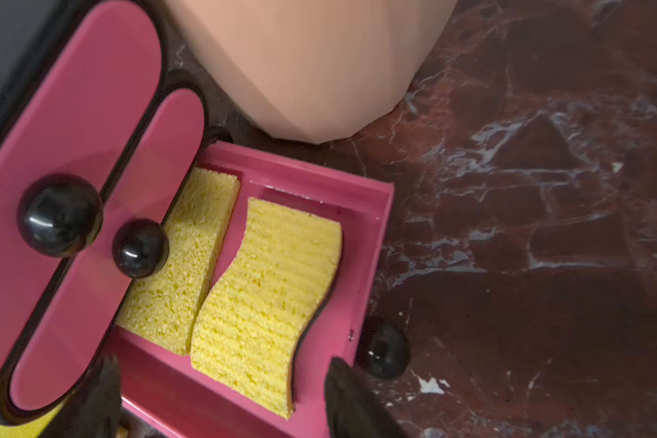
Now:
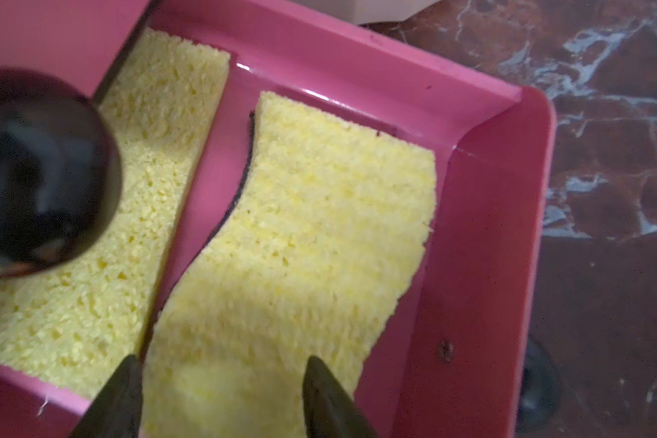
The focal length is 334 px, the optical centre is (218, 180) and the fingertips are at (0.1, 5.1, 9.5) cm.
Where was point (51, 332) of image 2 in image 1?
[154, 319]
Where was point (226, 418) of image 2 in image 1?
[229, 363]
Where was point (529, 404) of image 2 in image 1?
[388, 361]
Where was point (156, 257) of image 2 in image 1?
[199, 283]
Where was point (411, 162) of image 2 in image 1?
[327, 229]
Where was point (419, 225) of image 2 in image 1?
[330, 264]
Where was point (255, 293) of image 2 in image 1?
[243, 300]
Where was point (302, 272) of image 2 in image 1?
[267, 289]
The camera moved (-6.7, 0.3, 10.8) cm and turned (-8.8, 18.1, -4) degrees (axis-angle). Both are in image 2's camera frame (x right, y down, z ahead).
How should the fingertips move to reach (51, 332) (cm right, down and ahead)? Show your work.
Match in image 1: (154, 319)
Lens distortion: small, but non-square pixels can throw off triangulation
Depth by eye ~ 10.6 cm
Right of the camera ~ -5.3 cm
Down from the camera ~ 4.5 cm
From the fingertips = (right, down, depth) - fingertips = (-5.3, 4.5, 10.6) - (0.1, 5.1, 9.5) = (-5.4, -0.6, 1.1) cm
Between the fingers? no
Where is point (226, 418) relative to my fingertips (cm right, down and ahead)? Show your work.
Match in image 1: (229, 363)
Lens distortion: small, but non-square pixels can throw off triangulation
Depth by eye ~ 9.7 cm
Right of the camera ~ 0.2 cm
Down from the camera ~ 6.4 cm
From the fingertips = (right, down, depth) - fingertips = (0.2, 6.4, 9.7) - (0.1, 5.1, 9.5) = (0.1, 1.3, 0.2) cm
Between the fingers? maybe
